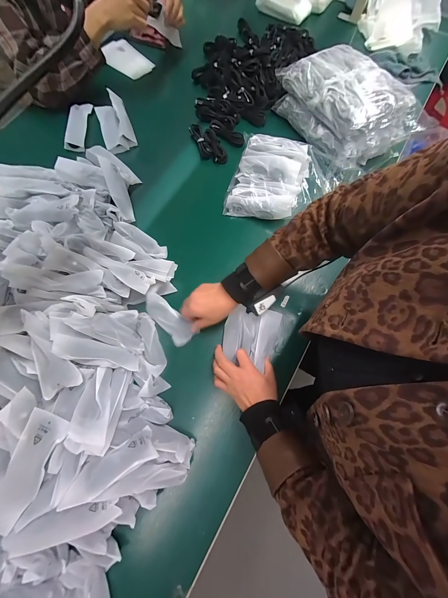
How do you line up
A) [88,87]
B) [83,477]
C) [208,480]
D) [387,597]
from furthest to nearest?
1. [88,87]
2. [208,480]
3. [83,477]
4. [387,597]

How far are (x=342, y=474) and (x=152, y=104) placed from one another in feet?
3.23

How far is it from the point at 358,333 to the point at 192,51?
998 mm

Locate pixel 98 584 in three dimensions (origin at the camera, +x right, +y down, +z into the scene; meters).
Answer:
(-0.199, 0.454, 0.385)

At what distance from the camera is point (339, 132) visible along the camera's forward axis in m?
0.56

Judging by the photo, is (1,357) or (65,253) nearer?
(1,357)

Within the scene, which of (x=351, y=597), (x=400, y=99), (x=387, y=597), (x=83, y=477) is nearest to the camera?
(x=387, y=597)

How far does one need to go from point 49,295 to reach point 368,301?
1.614 feet

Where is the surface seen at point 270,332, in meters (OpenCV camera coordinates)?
(0.093, 0.067, 0.486)

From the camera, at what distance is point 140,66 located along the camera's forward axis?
77.0 centimetres

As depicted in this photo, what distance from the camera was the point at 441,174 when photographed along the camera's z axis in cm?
20.3

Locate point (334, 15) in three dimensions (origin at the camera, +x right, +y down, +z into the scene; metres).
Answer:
(0.377, -0.962, 0.824)

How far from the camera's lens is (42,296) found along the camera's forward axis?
428 millimetres

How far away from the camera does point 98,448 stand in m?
0.36

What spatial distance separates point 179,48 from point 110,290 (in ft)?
2.72

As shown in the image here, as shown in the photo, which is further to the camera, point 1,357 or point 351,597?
point 1,357

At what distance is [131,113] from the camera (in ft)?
2.27

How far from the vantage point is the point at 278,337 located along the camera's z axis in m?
0.52

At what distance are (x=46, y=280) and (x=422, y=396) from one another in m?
0.53

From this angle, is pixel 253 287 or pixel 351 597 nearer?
pixel 351 597

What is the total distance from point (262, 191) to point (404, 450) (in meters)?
0.55

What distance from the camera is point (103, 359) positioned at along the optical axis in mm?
435

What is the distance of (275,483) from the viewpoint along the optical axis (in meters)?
0.33
